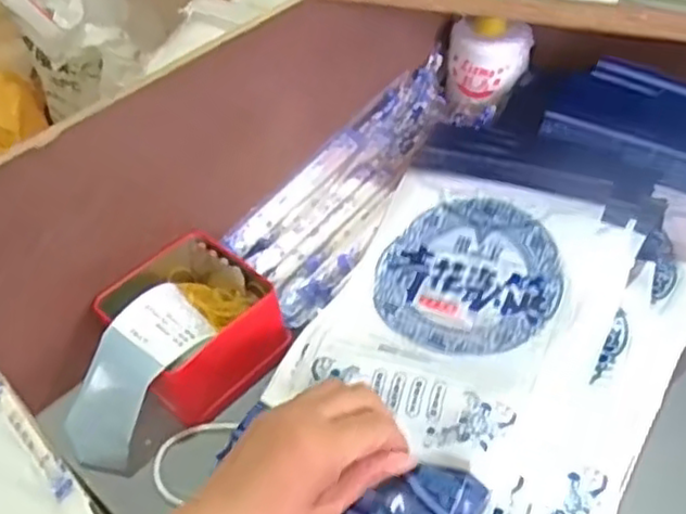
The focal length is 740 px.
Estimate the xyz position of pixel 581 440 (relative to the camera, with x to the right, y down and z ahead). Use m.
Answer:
(0.135, 0.104, 0.414)

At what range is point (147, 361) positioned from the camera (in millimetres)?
454

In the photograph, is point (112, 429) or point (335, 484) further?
point (112, 429)

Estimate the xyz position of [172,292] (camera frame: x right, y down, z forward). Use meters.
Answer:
(-0.115, 0.024, 0.499)

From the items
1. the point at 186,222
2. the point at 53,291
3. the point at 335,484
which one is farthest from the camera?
the point at 186,222

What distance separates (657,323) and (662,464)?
0.635 feet

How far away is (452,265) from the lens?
0.515 m

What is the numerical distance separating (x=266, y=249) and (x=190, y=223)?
0.061 meters

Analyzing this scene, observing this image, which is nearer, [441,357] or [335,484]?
[335,484]

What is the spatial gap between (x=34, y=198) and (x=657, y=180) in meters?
0.428

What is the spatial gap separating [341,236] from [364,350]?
12.1 centimetres

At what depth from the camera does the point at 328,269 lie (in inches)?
21.07

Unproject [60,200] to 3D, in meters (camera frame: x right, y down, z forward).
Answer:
(-0.173, -0.035, 0.454)

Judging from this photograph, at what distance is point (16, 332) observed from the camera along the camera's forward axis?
1.573 feet

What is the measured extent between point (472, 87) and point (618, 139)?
0.454 ft

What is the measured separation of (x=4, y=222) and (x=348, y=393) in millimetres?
225

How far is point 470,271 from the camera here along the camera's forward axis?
20.04 inches

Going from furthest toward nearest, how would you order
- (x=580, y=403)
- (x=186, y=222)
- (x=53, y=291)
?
(x=186, y=222) > (x=53, y=291) > (x=580, y=403)

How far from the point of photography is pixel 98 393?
47.3cm

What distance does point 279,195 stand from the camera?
58.5 cm

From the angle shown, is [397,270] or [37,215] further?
[397,270]

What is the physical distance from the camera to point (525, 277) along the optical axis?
0.497 metres

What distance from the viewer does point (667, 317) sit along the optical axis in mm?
472
